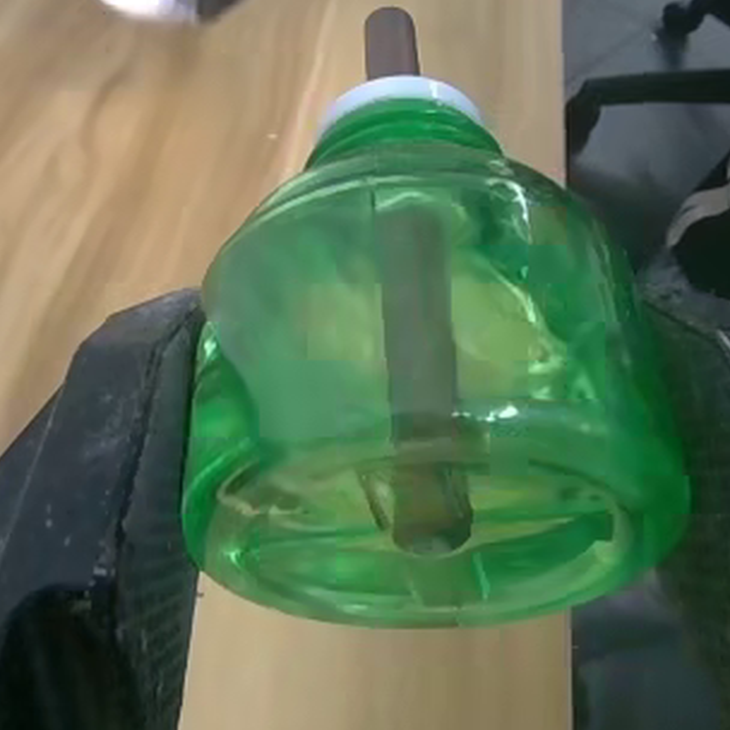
The object referred to as the green bottle at (435, 443) is roughly 59 mm long.
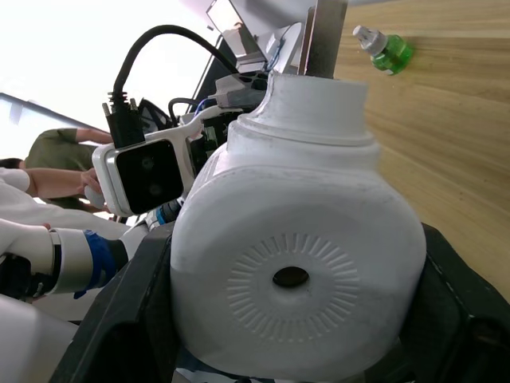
The object referred to as the capless green bottle at (390, 52) is roughly 72 mm long.
